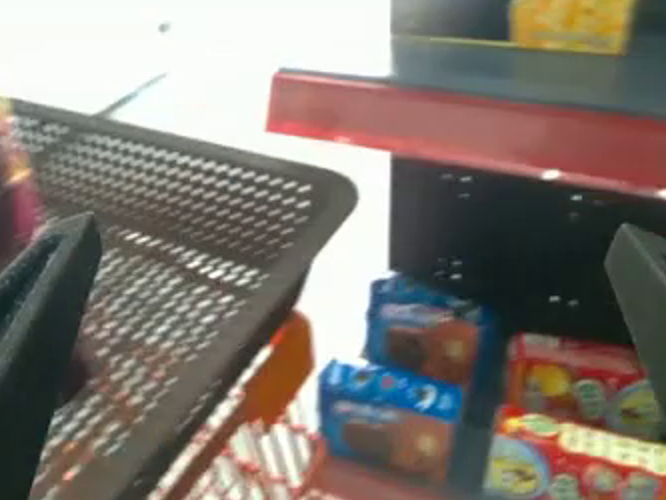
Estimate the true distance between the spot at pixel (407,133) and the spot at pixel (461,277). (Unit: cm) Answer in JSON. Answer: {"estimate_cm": 29.8}
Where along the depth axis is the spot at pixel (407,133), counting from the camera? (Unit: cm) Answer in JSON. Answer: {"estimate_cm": 40.8}
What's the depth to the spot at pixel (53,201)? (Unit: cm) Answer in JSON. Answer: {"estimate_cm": 53.1}
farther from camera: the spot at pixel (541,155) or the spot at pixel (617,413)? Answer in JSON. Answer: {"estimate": "spot at pixel (617,413)"}
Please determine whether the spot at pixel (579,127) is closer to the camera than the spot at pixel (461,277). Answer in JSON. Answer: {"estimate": true}
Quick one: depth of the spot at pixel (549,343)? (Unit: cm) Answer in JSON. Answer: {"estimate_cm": 64.6}
